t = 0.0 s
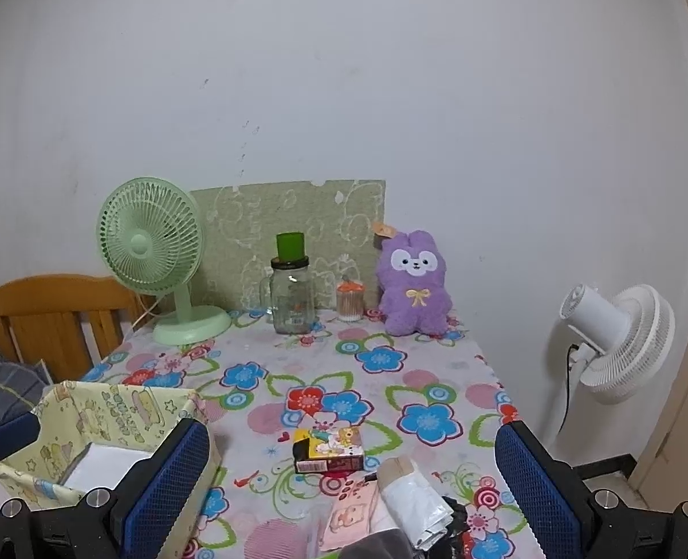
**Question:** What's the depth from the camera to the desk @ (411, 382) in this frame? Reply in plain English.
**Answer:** About 48.6 centimeters.

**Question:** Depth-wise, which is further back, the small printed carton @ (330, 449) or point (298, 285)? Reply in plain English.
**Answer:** Point (298, 285) is further away.

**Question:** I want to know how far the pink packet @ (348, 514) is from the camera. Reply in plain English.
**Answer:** About 23.8 centimeters from the camera.

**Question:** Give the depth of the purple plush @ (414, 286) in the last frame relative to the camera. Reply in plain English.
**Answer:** Its depth is about 64.4 centimeters.

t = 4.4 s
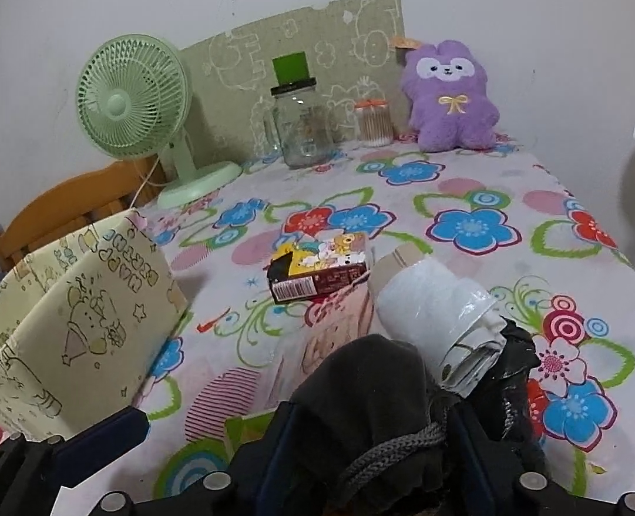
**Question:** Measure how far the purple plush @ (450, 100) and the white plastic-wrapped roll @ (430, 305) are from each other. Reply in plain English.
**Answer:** My estimate is 45.2 centimeters.

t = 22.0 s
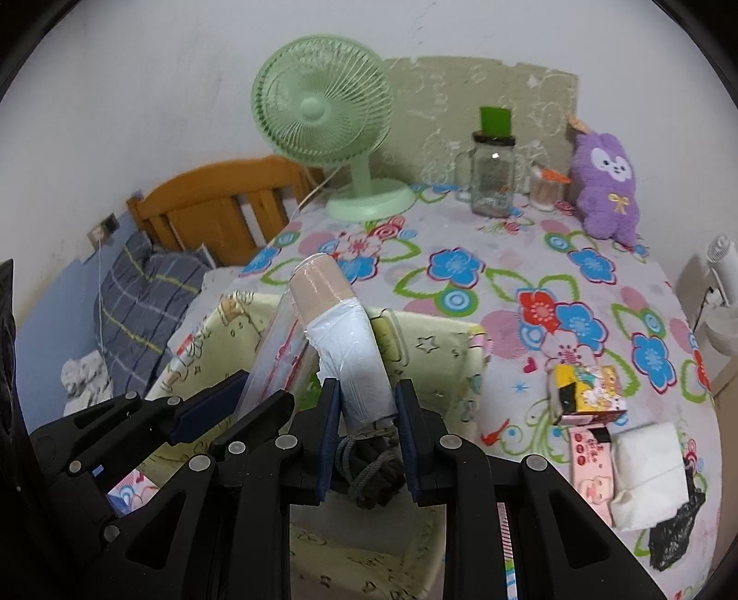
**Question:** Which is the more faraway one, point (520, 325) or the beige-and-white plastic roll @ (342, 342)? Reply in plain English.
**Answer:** I'd go with point (520, 325).

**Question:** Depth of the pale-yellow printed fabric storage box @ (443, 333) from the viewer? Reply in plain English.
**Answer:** It's roughly 16.4 centimeters from the lens.

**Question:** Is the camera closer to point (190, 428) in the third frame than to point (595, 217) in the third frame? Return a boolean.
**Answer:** True

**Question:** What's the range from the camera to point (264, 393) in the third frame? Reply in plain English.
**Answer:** Estimated at 14.0 centimeters.

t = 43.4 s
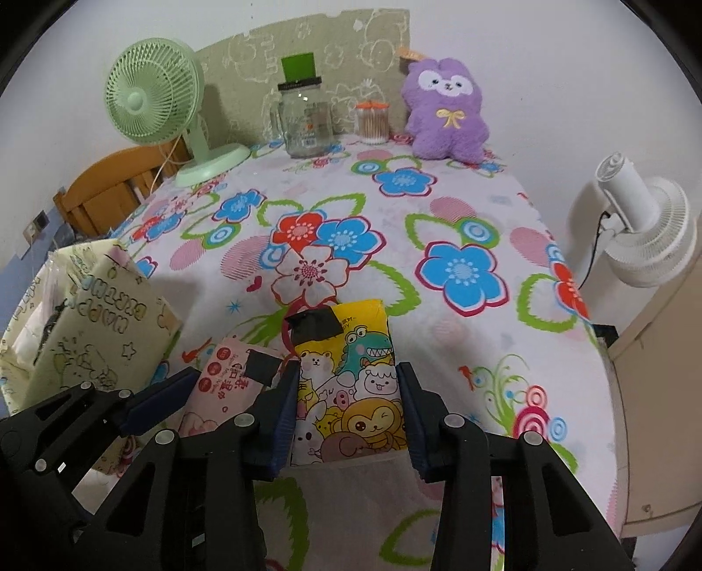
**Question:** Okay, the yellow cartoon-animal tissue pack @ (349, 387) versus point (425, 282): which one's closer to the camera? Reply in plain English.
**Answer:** Closer: the yellow cartoon-animal tissue pack @ (349, 387)

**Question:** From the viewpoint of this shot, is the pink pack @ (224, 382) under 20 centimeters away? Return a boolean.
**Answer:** True

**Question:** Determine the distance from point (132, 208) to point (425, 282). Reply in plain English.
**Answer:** Best guess: 96.3 centimeters.

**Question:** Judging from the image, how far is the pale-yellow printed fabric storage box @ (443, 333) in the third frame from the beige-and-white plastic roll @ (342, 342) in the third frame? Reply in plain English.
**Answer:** Just about 6.7 centimeters.

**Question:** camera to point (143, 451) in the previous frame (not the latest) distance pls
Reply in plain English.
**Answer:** Around 8.7 centimeters.

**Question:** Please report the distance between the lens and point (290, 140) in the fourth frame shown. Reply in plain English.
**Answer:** 38.2 centimeters or so.

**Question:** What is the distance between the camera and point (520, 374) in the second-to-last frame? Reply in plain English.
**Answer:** Roughly 23.0 centimeters from the viewpoint.

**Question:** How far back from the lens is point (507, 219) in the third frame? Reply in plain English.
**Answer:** That's 41.7 centimeters.

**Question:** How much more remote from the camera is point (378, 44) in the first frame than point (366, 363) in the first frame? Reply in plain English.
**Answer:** It's 9.4 centimeters farther away.

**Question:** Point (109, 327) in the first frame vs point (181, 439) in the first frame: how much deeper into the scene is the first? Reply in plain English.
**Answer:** 70.0 centimeters, approximately.

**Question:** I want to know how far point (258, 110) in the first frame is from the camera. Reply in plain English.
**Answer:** Roughly 68.4 centimeters from the viewpoint.

